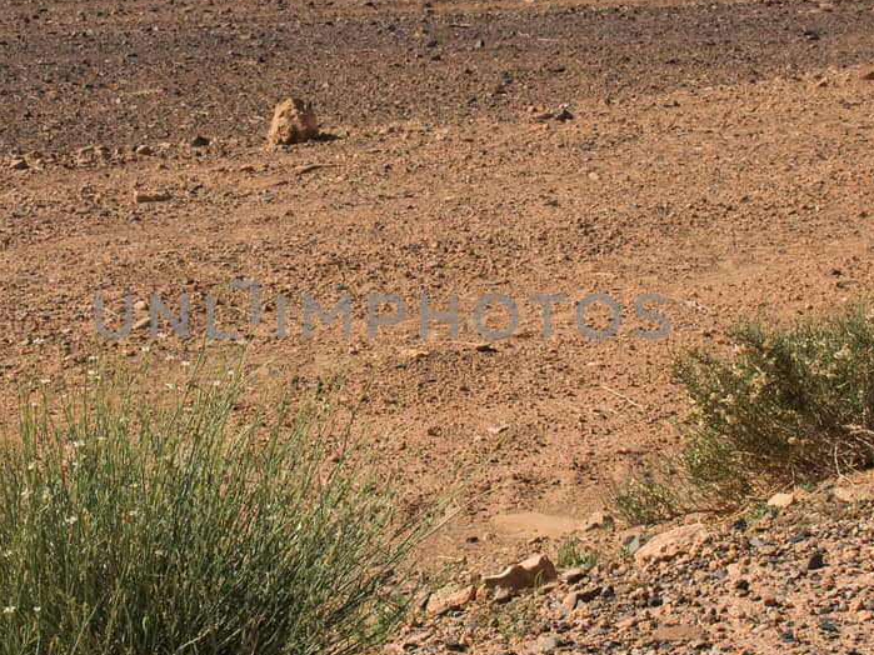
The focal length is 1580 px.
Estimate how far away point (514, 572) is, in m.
4.805
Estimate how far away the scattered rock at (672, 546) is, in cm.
473.0
